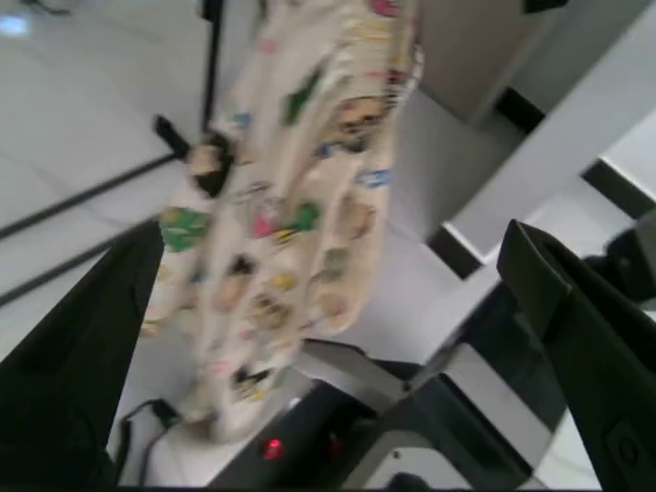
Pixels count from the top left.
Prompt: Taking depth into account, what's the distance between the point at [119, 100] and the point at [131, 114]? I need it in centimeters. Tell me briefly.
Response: Approximately 5.9 cm.

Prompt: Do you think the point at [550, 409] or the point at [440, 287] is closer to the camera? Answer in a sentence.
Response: That's the point at [550, 409].

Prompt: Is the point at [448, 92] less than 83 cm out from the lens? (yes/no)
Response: No

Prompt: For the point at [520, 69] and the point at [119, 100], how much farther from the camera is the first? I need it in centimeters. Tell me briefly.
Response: 25.4 cm farther.

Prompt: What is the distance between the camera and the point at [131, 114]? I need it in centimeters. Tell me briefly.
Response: Estimated at 118.3 cm.

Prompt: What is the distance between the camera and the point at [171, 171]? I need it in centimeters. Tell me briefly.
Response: Maybe 111.6 cm.

